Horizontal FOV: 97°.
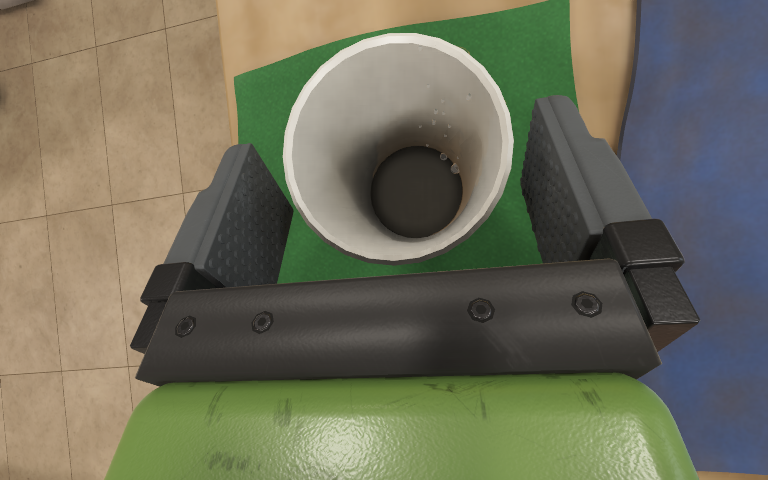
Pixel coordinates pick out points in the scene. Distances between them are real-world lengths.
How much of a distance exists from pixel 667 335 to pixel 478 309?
0.125 ft

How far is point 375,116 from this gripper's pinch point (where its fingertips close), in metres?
0.03

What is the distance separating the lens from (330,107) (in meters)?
0.12

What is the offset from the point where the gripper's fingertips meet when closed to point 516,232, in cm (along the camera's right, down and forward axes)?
(6.9, 2.4, 5.9)

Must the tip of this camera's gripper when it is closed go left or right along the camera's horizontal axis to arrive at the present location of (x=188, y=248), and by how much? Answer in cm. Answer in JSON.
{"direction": "left", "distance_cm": 5.8}

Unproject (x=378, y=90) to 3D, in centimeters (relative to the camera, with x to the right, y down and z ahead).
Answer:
(-0.2, -5.6, 12.9)

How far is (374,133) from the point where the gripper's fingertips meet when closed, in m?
0.04

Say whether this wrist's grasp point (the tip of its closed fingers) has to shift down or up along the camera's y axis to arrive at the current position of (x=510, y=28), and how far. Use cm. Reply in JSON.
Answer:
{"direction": "up", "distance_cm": 8.7}

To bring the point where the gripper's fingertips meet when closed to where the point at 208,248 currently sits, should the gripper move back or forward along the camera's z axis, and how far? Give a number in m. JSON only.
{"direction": "back", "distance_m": 0.033}

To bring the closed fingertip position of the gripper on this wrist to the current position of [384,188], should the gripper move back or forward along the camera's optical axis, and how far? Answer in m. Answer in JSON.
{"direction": "forward", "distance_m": 0.068}

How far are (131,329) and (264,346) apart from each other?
1523 mm

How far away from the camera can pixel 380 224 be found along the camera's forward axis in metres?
0.19

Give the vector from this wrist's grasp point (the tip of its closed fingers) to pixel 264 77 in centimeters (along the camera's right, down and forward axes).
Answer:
(-7.7, -7.2, 8.4)

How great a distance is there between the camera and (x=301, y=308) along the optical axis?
0.229 feet

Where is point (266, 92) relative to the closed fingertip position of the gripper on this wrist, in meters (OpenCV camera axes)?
(-0.076, -0.063, 0.084)

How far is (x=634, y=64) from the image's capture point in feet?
0.57

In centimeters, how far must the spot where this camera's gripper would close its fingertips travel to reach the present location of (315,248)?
9.7

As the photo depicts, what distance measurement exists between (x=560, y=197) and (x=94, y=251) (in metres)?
1.65

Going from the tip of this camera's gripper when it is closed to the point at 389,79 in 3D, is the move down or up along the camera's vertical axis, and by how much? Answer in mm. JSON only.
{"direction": "up", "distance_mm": 29}

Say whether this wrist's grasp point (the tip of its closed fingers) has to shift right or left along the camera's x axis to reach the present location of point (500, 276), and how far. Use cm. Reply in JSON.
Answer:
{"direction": "right", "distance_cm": 1.9}
